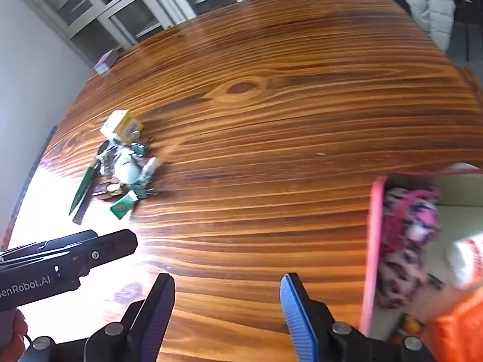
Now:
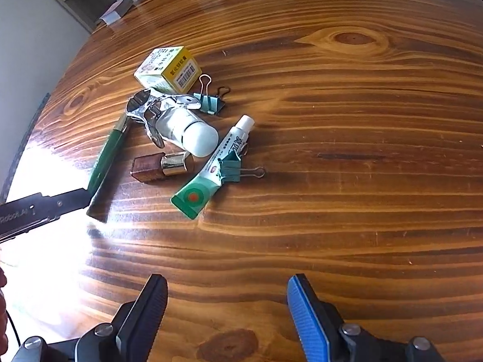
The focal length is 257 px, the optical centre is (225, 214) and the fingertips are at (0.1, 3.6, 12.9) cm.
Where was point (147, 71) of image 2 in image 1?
[107, 128]
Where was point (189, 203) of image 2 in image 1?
[118, 211]
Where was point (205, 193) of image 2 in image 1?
[127, 205]
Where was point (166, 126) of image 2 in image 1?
[114, 165]
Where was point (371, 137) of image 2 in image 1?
[223, 163]
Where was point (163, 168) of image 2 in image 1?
[110, 191]
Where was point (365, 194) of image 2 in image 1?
[207, 200]
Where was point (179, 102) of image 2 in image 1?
[123, 150]
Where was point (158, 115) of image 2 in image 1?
[113, 157]
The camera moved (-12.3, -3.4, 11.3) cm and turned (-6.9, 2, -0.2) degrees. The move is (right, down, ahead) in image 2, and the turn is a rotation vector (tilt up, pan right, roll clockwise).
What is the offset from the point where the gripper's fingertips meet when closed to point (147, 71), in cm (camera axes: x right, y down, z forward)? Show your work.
In image 1: (107, 128)
Lens distortion: too large to triangulate
Depth by eye ≈ 22.8 cm
Right of the camera ≈ -8.2 cm
Down from the camera ≈ -14.8 cm
Offset = (right, down, depth) − fingertips = (-8.2, -14.8, 22.8) − (0.1, 3.6, 12.9) = (-8.3, -18.4, 9.9) cm
Between the fingers? no
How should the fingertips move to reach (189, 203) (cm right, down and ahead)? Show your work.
In image 1: (118, 211)
Lens distortion: too large to triangulate
Depth by eye ≈ 19.2 cm
Right of the camera = (x − centre x) × depth / focal length = (189 − 225) × 19.2 / 257 = -2.7 cm
Down from the camera = (y − centre y) × depth / focal length = (203 − 214) × 19.2 / 257 = -0.8 cm
Offset = (right, down, depth) − fingertips = (-2.7, -0.8, 19.2) − (0.1, 3.6, 12.9) = (-2.8, -4.4, 6.3) cm
Between the fingers? no
